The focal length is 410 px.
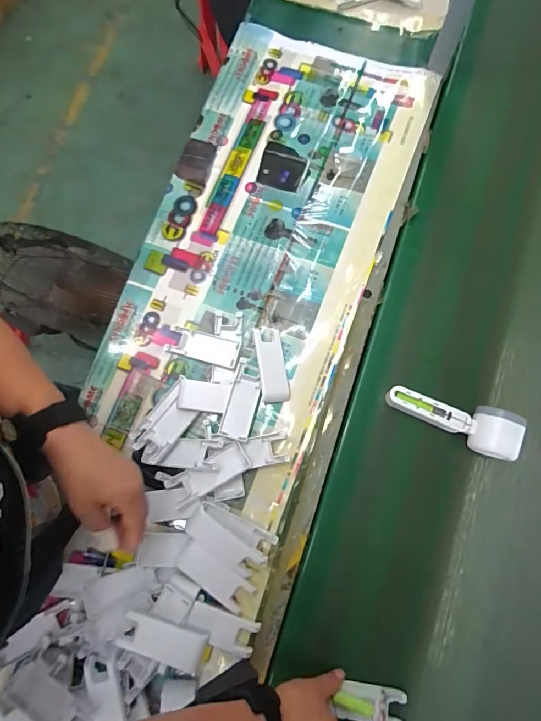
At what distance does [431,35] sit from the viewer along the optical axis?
67.5 cm

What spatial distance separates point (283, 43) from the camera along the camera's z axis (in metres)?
0.681

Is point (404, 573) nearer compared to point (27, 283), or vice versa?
point (404, 573)

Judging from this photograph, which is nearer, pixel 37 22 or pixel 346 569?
pixel 346 569

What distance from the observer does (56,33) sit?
5.161 ft

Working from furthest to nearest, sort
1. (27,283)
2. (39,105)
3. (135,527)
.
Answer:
(39,105)
(27,283)
(135,527)

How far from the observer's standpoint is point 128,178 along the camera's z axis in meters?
1.489

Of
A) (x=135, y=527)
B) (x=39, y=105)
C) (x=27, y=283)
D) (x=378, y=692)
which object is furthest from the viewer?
(x=39, y=105)

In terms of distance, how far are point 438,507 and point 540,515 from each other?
0.120 m

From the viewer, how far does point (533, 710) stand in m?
0.499

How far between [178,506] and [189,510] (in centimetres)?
2.9

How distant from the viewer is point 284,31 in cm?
68.4

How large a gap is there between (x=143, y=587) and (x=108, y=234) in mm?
1295

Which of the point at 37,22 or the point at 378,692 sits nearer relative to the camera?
the point at 378,692

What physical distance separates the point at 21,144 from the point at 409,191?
1.542m

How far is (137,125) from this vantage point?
151.3 cm

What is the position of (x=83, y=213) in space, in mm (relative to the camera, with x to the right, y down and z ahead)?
(-668, -525, 1475)

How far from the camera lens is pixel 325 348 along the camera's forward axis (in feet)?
1.881

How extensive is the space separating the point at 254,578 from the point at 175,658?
0.394ft

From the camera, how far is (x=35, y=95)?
5.052 ft

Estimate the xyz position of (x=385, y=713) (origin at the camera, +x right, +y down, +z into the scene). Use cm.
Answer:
(13.5, 41.7, 48.8)

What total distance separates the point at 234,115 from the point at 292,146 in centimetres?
10.6

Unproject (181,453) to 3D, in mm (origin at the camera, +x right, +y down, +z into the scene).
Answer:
(-115, 121, 537)
